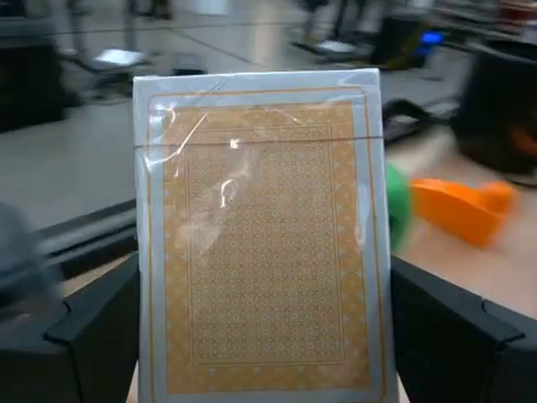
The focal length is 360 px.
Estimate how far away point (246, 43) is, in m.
4.151
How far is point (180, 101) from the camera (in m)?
0.096
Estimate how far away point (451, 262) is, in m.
0.315
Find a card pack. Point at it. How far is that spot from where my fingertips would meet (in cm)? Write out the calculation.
Where the fingertips would meet: pixel (262, 268), depth ≈ 11.0 cm
Card pack: pixel (260, 225), depth ≈ 9.2 cm
Forward = object depth - fingertip depth = 9.2 - 11.0 = -1.8 cm
Right of the fingertips ≈ -0.2 cm
Down from the fingertips ≈ -1.4 cm
Distance = √(forward² + right² + down²) = √((-1.8)² + (-0.2)² + (-1.4)²) = 2.3 cm
